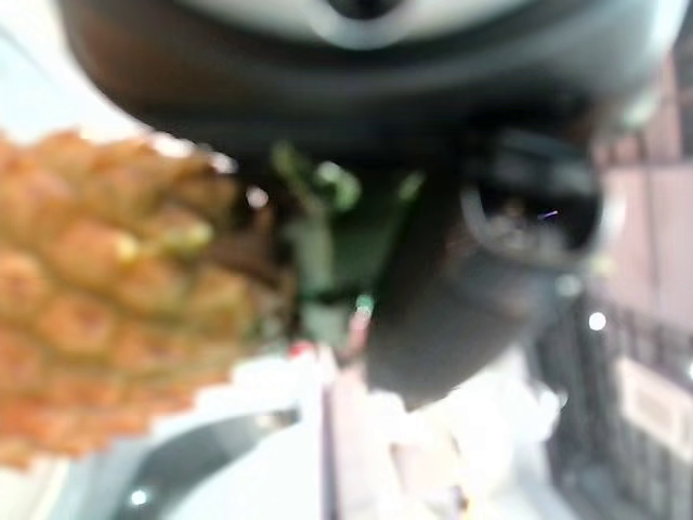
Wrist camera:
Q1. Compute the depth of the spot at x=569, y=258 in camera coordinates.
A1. Looks like 49 millimetres.

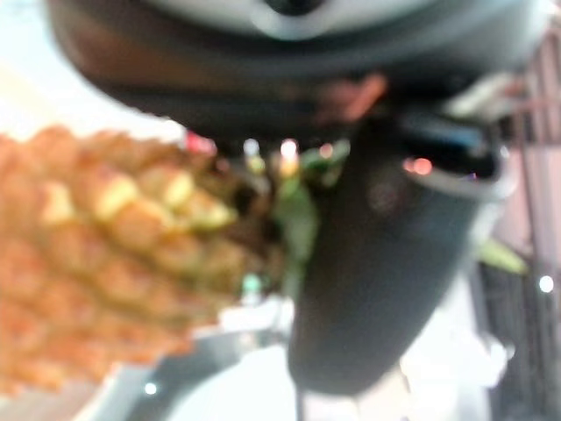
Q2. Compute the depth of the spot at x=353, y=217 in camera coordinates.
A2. Looks like 57 millimetres.

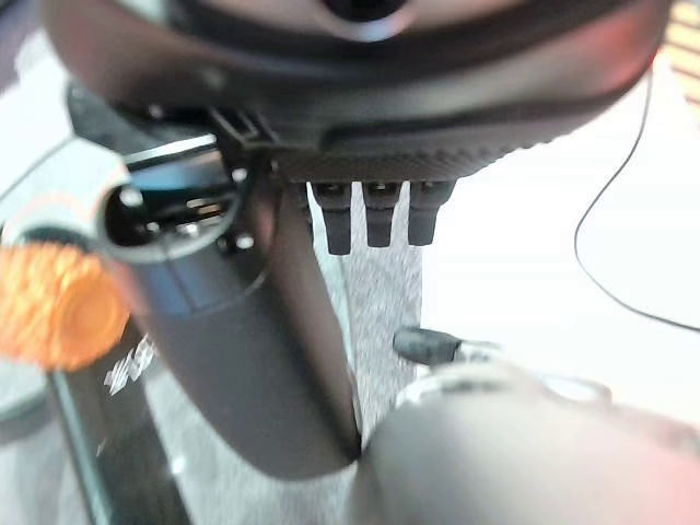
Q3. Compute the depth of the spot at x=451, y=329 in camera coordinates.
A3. Looks like 599 millimetres.

